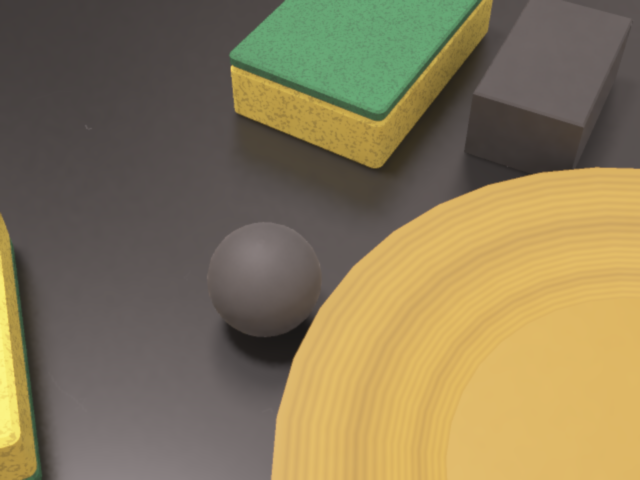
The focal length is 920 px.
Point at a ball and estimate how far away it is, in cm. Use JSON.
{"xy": [264, 279], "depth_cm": 30.2}
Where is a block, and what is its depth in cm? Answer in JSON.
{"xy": [546, 86], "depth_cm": 36.9}
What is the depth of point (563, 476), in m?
0.290
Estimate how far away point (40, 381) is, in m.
0.318
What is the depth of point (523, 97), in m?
0.364
